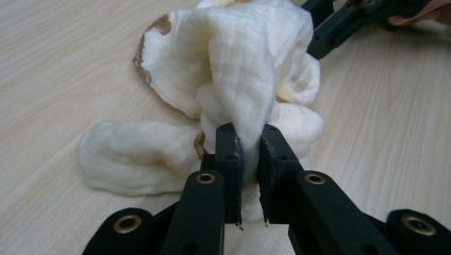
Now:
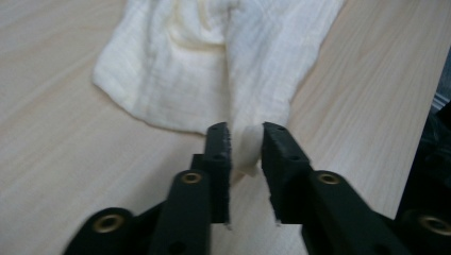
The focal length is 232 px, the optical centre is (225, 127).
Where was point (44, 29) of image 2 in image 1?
[28, 101]
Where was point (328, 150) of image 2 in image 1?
hidden
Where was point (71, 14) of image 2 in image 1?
[62, 79]
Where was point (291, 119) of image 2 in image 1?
hidden
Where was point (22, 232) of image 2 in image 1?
out of view
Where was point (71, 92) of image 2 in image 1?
[66, 186]
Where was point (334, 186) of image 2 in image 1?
on the gripper
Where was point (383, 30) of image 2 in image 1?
[404, 71]
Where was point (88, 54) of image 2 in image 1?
[85, 130]
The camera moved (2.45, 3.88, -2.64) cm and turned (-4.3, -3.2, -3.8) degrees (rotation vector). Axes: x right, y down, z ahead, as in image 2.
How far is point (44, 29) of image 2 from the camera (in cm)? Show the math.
Match in image 1: (28, 101)
Lens distortion: small
With the camera's turn undone = (28, 101) rotated by (4.3, 3.2, 3.8) degrees = (50, 72)
Parallax in y = 72 − 29 = 43 px
Pixels from centre = 72 − 127 = -55 px
Depth = (focal length × move down − pixels from centre × move ahead) / parallax = (232 × 3.88 − (-55) × (-2.64)) / 43 = (900.16 − 145.2) / 43 = 754.96 / 43 = 17.6 cm
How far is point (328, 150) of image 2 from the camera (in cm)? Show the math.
Match in image 1: hidden, so can't triangulate
Depth by eye ≈ 15.8 cm
